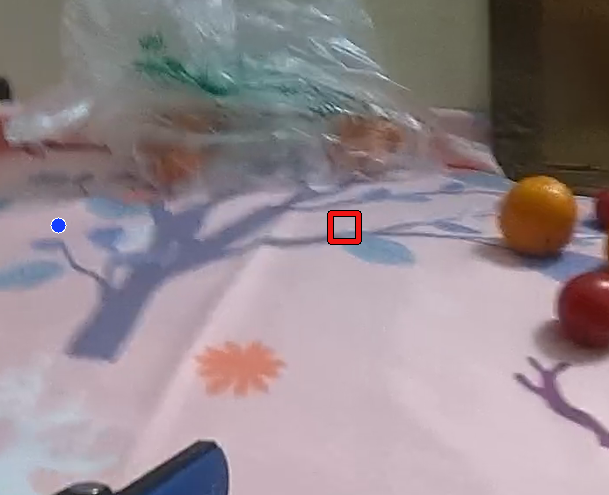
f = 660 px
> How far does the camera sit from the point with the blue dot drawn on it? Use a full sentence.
In this image, the depth of the point with the blue dot drawn on it is roughly 361 mm.
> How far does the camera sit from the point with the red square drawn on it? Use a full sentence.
Seen from the camera, the point with the red square drawn on it lies at a depth of 346 mm.
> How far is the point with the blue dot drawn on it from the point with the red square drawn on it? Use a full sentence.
Measured point to point, the point with the blue dot drawn on it and the point with the red square drawn on it are 165 mm apart.
